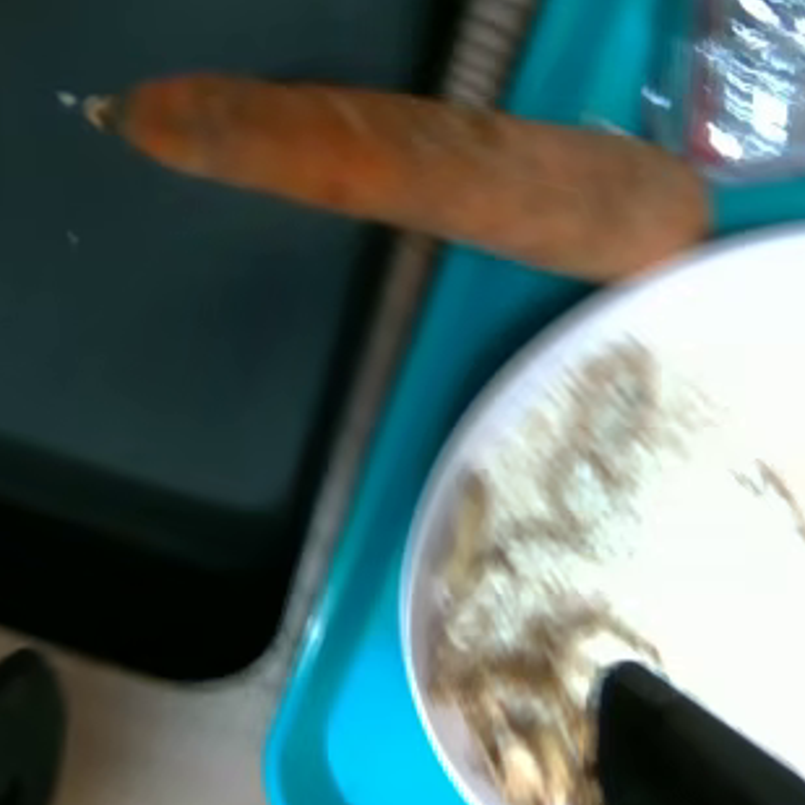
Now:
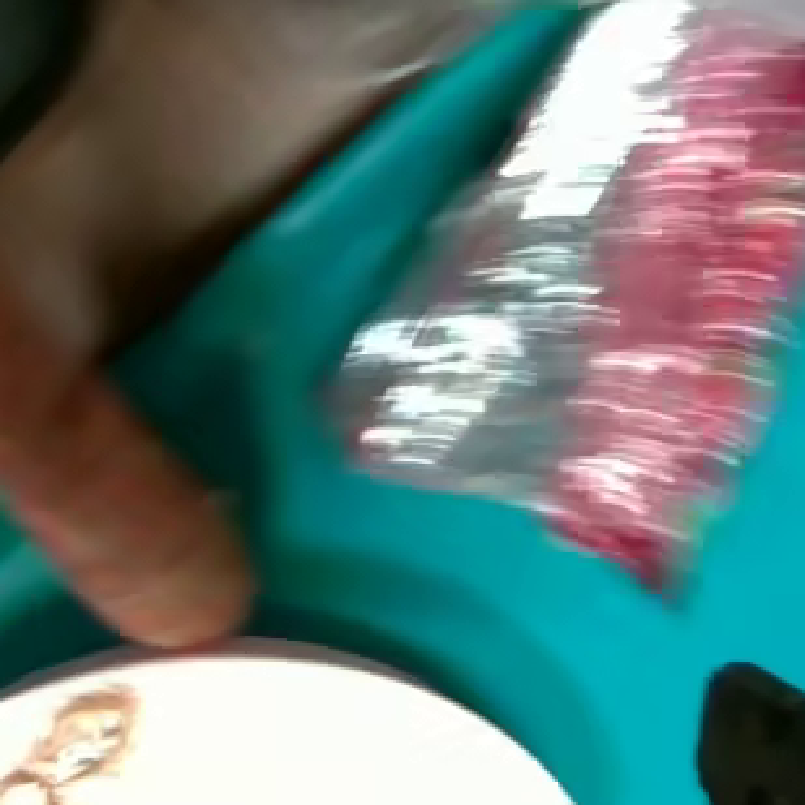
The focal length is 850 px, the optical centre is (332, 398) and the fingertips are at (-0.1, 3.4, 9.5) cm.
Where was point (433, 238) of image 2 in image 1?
out of view
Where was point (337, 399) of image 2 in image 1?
[669, 127]
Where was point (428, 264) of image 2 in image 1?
out of view
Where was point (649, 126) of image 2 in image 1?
out of view
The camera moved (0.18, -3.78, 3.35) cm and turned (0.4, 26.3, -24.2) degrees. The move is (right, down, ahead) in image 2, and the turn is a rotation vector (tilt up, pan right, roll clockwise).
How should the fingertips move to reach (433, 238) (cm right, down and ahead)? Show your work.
Same point in image 1: out of view, so can't triangulate
Depth ≈ 14.9 cm
Right of the camera = (x - centre x) · depth / focal length = (433 - 332) · 14.9 / 850 = 1.8 cm
Down from the camera = (y - centre y) · depth / focal length = (238 - 398) · 14.9 / 850 = -2.8 cm
Offset = (right, down, depth) - fingertips = (1.8, -2.8, 14.9) - (-0.1, 3.4, 9.5) = (1.9, -6.2, 5.4) cm
If I closed now, would that point be between the fingertips? no
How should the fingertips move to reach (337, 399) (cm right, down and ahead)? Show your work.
Same point in image 1: (669, 127)
Lens distortion: small
With the camera's turn undone = (669, 127) rotated by (-0.4, -26.3, 24.2) degrees = (344, 227)
Disparity in y = 227 - 399 = -172 px
Pixels from centre = 227 - 398 = -171 px
Depth = (focal length · move down - pixels from centre · move ahead) / disparity = (850 · (-3.78) - (-171) · 3.35) / (-172) = (-3213 - (-572.85)) / (-172) = -2640.15 / (-172) = 15.3 cm
Right of the camera = (x - centre x) · depth / focal length = (337 - 332) · 15.3 / 850 = 0.1 cm
Down from the camera = (y - centre y) · depth / focal length = (399 - 398) · 15.3 / 850 = 0.0 cm
Offset = (right, down, depth) - fingertips = (0.1, 0.0, 15.3) - (-0.1, 3.4, 9.5) = (0.2, -3.4, 5.8) cm
If I closed now, would that point be between the fingertips? no
